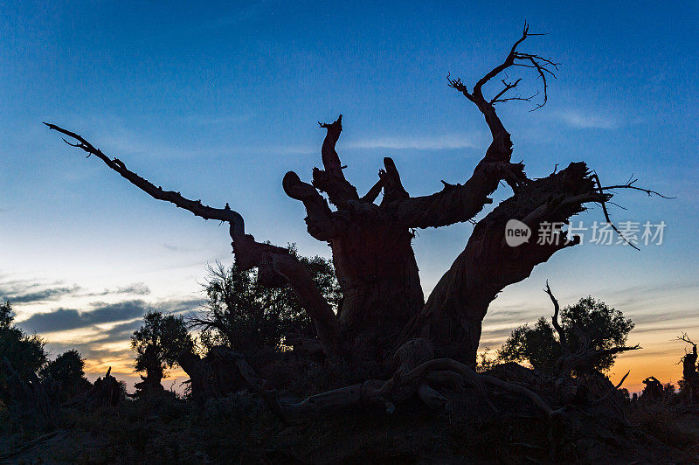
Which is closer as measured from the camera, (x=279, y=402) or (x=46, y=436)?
(x=279, y=402)

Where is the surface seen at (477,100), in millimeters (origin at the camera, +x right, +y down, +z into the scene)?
(4730, -4891, 19188)

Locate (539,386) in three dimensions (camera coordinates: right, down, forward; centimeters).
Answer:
(475, 386, 1298)

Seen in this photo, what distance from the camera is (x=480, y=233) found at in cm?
1533

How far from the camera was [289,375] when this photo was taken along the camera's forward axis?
20734 mm

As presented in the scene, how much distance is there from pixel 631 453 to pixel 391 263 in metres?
9.73

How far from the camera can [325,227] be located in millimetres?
17422

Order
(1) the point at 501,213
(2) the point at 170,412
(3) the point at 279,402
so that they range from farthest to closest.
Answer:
(2) the point at 170,412 → (1) the point at 501,213 → (3) the point at 279,402

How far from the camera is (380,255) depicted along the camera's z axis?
1828 cm

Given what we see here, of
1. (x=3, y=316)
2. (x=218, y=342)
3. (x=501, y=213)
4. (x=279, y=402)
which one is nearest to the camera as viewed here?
(x=279, y=402)

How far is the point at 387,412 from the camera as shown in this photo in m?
12.9

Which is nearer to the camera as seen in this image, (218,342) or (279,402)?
(279,402)

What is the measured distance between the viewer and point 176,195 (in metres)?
18.4

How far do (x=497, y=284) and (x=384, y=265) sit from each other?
440 centimetres

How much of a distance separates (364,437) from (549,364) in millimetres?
23441

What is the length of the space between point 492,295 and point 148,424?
1205 centimetres

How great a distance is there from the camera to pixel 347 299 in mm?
18984

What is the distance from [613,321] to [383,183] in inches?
779

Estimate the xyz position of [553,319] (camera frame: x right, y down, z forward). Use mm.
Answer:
(6056, 2581, 15414)

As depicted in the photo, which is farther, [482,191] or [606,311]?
[606,311]

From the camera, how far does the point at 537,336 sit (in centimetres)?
3281

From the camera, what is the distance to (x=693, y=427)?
52.2ft

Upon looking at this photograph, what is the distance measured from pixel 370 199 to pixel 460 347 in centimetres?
847
